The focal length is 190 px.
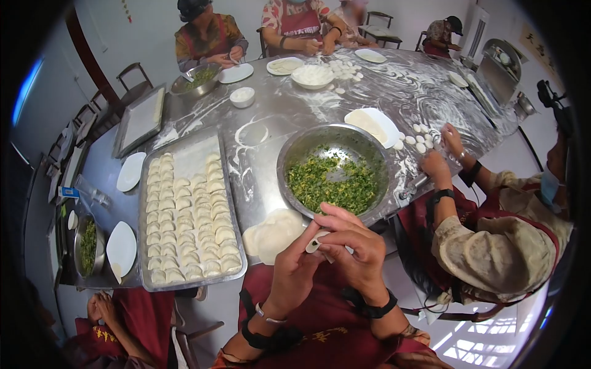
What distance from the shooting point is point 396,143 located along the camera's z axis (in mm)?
558

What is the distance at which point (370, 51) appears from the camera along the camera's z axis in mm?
901

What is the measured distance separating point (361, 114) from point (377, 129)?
81 millimetres

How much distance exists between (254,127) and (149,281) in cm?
60.9

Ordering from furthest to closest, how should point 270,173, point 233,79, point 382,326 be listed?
point 233,79 > point 270,173 > point 382,326

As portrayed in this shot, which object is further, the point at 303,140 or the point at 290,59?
the point at 290,59

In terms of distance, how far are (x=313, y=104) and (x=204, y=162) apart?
1.453 ft

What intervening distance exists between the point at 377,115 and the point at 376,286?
1.874 ft

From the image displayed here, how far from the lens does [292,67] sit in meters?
0.808

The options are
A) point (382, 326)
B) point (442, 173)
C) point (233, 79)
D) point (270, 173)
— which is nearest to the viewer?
point (382, 326)

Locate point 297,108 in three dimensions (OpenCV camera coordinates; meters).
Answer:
(0.017, -0.272, 0.668)

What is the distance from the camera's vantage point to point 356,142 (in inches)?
20.21

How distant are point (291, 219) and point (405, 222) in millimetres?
385

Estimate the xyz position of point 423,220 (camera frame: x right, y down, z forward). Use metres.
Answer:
(0.426, 0.130, 0.503)

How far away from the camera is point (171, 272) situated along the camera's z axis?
0.378 m

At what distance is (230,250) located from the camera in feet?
1.365

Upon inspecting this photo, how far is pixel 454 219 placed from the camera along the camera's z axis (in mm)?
289

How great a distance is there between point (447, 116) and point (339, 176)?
71.9 centimetres

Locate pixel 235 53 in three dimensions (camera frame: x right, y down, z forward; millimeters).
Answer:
(-311, -689, 811)

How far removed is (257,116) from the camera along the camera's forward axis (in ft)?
2.195

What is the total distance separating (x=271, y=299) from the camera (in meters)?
0.229

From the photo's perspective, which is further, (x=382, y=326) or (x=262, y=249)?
(x=262, y=249)

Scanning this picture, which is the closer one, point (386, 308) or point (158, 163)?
point (386, 308)
